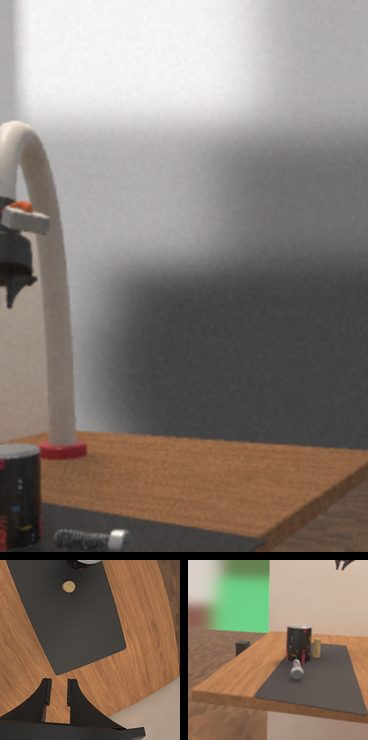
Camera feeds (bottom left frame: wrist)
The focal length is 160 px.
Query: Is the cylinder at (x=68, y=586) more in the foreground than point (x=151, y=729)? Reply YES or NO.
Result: YES.
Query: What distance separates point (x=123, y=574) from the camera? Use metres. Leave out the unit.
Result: 0.358
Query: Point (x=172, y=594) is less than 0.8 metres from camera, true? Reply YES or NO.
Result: NO.
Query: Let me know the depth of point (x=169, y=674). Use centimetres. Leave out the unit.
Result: 52.5
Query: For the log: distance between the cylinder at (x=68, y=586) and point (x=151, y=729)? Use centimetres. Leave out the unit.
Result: 45.9
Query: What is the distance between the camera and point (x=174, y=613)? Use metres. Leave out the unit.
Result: 1.309
